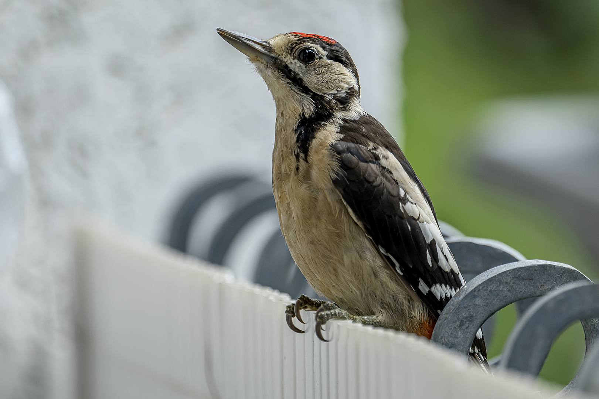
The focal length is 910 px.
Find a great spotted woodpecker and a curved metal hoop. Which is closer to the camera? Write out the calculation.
Great spotted woodpecker: pixel (349, 194), depth ≈ 45.4 cm
Curved metal hoop: pixel (496, 298), depth ≈ 37.1 cm
Compare the depths: 37.1 < 45.4
Closer to the camera: curved metal hoop
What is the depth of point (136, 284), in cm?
58.3
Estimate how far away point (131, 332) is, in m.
0.586
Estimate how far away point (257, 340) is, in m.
0.443
